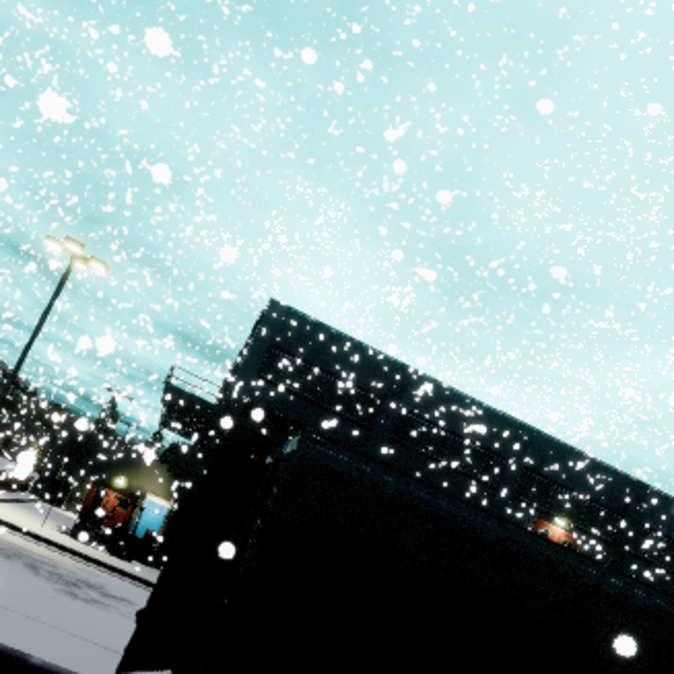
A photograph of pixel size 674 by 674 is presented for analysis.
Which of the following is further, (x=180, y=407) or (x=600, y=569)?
(x=180, y=407)

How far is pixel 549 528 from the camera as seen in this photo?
3753cm

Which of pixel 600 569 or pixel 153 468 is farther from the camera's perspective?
pixel 153 468

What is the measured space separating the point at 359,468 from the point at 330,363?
31.0 metres

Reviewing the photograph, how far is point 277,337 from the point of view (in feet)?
118

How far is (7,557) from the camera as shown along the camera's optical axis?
610 inches

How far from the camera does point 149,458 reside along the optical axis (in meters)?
8.84

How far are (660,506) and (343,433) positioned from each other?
20.1 metres

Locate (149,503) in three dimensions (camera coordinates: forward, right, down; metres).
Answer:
(37.58, -11.15, 10.13)

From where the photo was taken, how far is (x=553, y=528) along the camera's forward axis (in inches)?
1480

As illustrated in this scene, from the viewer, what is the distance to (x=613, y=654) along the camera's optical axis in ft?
18.4

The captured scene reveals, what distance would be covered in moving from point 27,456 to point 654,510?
1669 inches

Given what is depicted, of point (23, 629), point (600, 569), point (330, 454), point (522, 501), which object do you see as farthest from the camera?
point (522, 501)

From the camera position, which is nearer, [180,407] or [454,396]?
[180,407]

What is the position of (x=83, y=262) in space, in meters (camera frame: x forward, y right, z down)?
(26.03, -10.01, -2.73)

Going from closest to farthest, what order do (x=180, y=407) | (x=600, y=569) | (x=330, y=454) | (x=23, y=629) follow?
(x=330, y=454) < (x=600, y=569) < (x=23, y=629) < (x=180, y=407)

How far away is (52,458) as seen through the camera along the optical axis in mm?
38399

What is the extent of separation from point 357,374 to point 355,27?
27599 mm

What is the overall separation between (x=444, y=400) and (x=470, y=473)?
172 inches

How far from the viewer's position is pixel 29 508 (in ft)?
97.6

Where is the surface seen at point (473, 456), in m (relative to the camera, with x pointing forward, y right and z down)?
(37.54, 7.71, 7.09)

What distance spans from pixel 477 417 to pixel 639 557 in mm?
12952

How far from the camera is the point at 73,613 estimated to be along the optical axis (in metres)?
12.6
